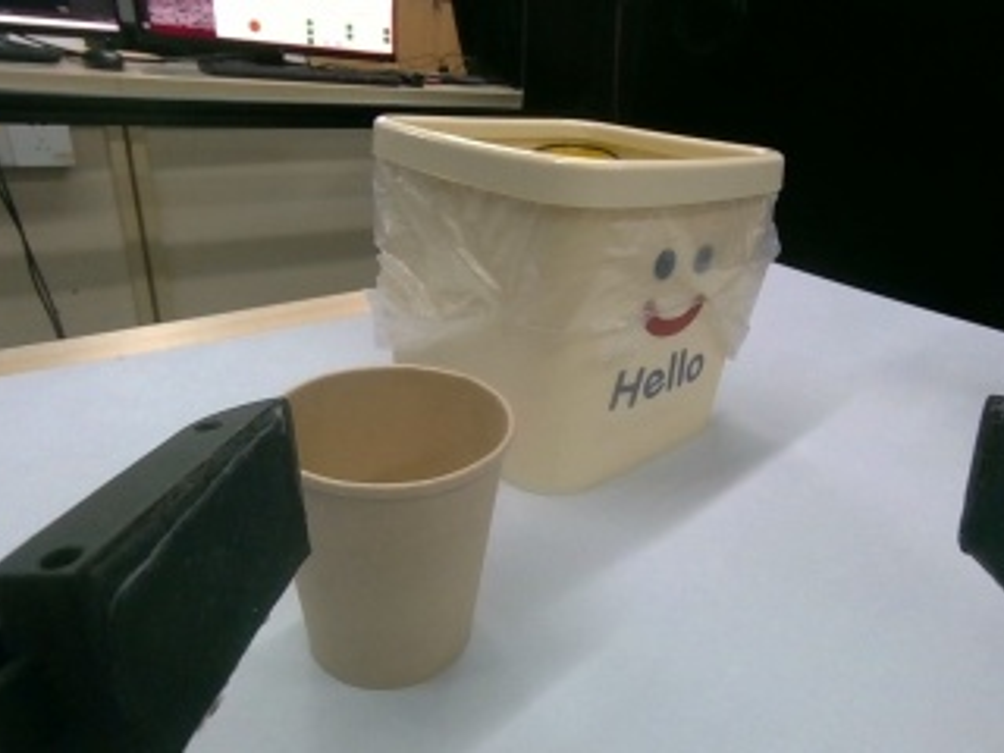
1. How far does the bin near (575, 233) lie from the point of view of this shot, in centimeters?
25.0 cm
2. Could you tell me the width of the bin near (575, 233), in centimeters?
18.9 cm
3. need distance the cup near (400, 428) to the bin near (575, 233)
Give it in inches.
3.7 in
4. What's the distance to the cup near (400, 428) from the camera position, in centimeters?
23.6 cm
